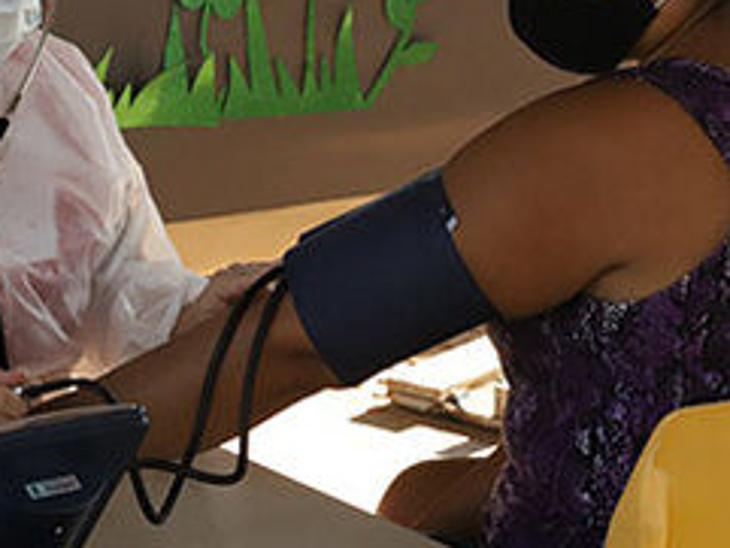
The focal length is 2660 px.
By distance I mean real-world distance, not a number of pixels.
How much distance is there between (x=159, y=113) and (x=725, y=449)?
3055 mm

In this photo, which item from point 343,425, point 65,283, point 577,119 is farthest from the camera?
point 343,425

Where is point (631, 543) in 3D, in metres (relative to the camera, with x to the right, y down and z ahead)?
(0.22, 0.23, 2.27)

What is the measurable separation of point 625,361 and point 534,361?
100 millimetres

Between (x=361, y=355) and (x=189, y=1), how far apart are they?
2865 mm

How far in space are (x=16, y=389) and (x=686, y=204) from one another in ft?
2.23

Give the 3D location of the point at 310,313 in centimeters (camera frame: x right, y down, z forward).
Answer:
(-5, 4, 242)

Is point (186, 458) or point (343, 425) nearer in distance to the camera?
point (186, 458)

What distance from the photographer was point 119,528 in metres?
2.41

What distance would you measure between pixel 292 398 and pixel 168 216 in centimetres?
285

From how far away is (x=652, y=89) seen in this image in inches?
94.4

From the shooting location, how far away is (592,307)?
2.40 m

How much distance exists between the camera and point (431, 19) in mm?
5702

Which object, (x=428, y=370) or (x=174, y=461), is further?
(x=428, y=370)

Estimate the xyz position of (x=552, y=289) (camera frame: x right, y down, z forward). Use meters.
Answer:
(0.17, 0.01, 2.39)

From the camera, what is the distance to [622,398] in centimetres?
240

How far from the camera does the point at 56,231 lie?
2850 millimetres

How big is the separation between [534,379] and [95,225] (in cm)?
64

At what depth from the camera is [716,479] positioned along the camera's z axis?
231cm

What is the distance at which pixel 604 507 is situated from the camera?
243 centimetres

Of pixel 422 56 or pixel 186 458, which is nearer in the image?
pixel 186 458

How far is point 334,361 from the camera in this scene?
2.43 meters

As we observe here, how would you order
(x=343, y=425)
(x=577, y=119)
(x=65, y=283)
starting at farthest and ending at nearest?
(x=343, y=425) > (x=65, y=283) > (x=577, y=119)
